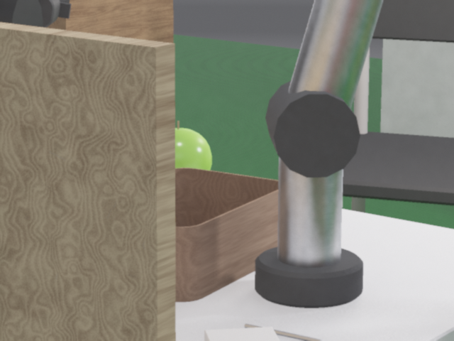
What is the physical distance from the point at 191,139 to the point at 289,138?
0.452 m

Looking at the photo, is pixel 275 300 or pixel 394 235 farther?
pixel 394 235

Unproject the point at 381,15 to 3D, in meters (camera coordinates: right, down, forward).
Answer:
(0.303, -0.305, 3.065)

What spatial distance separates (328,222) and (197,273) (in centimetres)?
13.7

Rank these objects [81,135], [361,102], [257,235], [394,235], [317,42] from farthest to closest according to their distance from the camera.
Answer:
[361,102] > [394,235] > [257,235] > [317,42] > [81,135]

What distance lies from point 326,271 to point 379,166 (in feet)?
4.495

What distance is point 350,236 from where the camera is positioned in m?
1.736

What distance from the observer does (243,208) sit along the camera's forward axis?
1.573m

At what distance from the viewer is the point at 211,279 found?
1533 mm

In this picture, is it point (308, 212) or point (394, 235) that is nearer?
point (308, 212)

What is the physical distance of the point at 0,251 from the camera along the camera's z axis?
112.4 centimetres

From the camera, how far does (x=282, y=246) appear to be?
4.974 feet

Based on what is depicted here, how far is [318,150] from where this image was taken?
146.5 cm

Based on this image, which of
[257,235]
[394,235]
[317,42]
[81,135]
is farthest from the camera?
[394,235]

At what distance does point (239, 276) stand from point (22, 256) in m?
0.499

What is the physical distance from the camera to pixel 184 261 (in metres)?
1.502

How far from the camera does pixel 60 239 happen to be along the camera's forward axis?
1086mm

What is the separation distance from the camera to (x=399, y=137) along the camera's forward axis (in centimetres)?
309.0

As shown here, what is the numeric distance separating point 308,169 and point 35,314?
42.6 centimetres

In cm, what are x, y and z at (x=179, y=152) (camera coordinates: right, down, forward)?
(-5.8, -2.2, 188.9)

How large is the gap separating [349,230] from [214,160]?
3.126 metres

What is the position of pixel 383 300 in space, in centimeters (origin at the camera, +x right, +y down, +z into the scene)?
(15.2, 12.7, 151.9)
